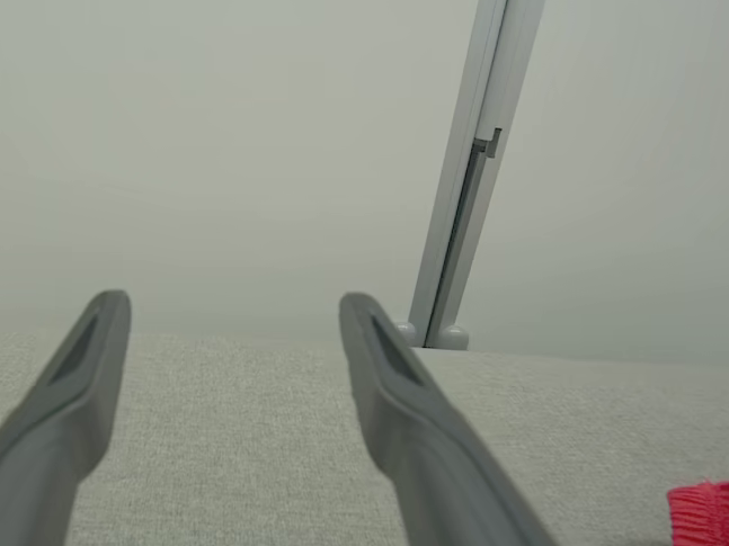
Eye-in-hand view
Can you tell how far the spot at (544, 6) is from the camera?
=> Around 644 mm.
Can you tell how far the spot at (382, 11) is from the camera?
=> Around 615 mm.
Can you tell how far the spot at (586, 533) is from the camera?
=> Around 297 mm.
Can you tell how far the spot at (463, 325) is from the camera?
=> Around 804 mm.
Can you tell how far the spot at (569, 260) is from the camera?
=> Around 785 mm.
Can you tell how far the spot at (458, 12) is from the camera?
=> Around 630 mm.
